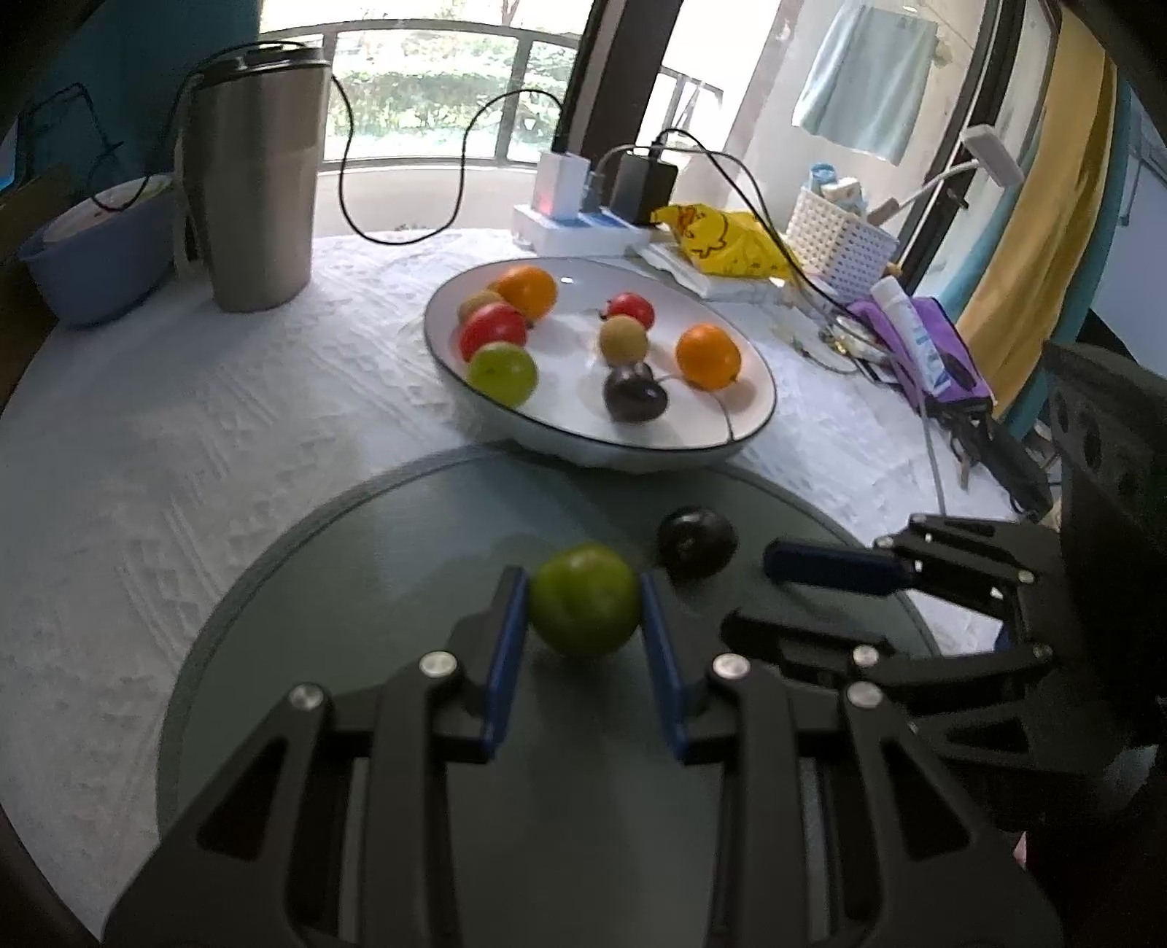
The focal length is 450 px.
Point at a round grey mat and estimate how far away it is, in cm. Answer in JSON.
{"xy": [365, 584], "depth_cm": 12.8}
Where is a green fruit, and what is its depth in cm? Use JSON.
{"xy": [584, 600], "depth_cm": 11.0}
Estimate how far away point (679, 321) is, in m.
0.264
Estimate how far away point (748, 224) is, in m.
0.365
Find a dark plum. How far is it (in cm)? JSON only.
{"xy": [697, 544], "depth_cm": 14.6}
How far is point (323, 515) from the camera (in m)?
0.139
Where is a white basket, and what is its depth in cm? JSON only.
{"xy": [839, 241], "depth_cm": 35.6}
